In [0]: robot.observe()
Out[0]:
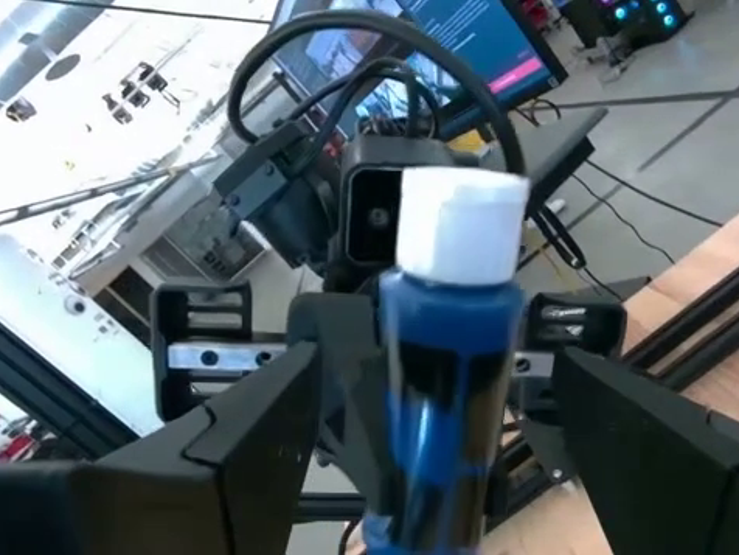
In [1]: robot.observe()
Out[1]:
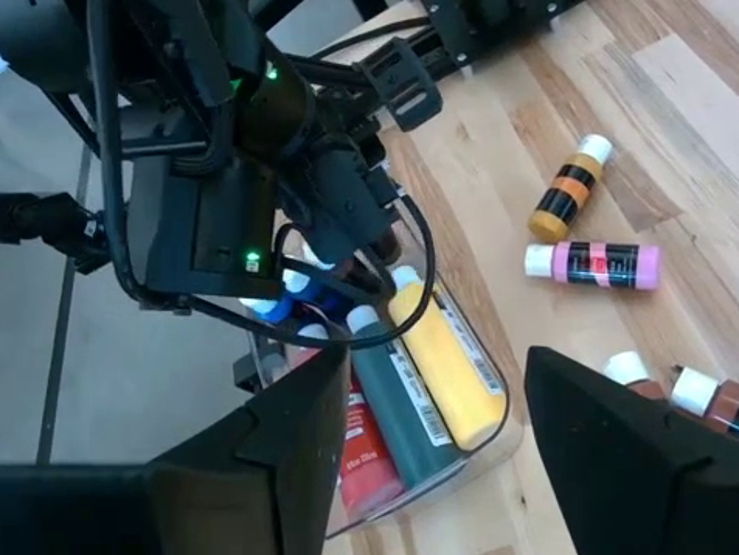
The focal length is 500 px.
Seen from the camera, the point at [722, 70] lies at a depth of 0.44 m.
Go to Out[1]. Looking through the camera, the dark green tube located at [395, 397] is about 0.39 m away.
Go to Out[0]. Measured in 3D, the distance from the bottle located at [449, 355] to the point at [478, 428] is 0.02 m.
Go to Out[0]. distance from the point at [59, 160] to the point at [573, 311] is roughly 4.34 m
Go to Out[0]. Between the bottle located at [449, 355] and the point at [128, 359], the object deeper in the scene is the point at [128, 359].
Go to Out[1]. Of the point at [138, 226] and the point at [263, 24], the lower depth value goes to the point at [138, 226].
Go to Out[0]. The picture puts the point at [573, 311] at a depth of 0.20 m.
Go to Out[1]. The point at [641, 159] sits 0.44 m from the camera.
